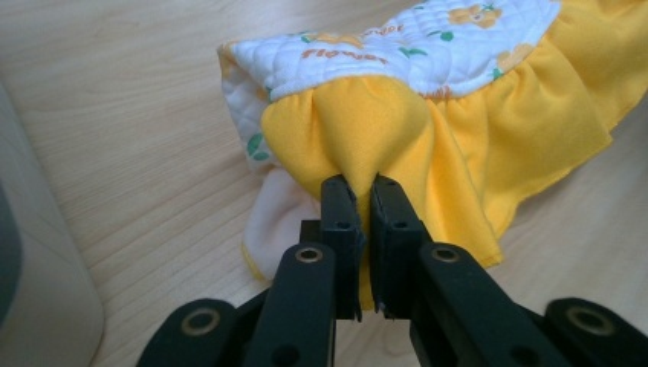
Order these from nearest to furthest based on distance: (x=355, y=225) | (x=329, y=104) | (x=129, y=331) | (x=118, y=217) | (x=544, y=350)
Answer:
(x=544, y=350), (x=355, y=225), (x=329, y=104), (x=129, y=331), (x=118, y=217)

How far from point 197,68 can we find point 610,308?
0.979ft

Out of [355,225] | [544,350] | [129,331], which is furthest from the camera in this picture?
[129,331]

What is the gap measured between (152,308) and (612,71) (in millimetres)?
268

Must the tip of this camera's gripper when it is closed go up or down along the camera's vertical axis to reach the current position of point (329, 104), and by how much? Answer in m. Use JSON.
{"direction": "up", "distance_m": 0.033}

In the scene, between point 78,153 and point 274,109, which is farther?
point 78,153

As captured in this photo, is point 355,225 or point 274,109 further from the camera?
point 274,109

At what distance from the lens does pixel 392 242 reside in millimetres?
76

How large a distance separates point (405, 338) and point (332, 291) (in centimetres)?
12.3

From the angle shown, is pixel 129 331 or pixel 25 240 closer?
pixel 25 240

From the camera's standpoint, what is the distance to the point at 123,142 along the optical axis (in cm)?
19.9

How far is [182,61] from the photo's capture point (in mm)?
239

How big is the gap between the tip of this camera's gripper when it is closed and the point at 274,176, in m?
0.054

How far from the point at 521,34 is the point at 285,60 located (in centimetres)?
13.0

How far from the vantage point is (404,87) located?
0.382 ft

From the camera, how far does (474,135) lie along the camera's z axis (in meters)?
0.156

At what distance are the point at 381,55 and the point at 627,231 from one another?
205mm

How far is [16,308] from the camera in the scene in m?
0.091

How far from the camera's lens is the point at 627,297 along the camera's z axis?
0.188 m

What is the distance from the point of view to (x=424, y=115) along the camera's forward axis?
118 millimetres

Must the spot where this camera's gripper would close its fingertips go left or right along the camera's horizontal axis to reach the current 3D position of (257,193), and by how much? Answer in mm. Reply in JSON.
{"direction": "left", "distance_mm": 48}

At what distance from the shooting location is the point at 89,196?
7.05 inches

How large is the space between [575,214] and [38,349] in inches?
10.98

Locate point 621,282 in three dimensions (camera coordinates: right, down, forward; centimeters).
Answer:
(17.4, 5.8, 19.3)

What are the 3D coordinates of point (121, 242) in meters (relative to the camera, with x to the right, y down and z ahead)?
(-0.104, 0.030, 0.169)

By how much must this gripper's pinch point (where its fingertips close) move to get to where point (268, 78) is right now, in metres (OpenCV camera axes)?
(-0.031, -0.048, 0.014)

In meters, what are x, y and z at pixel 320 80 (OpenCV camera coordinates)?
(-0.001, -0.036, 0.115)
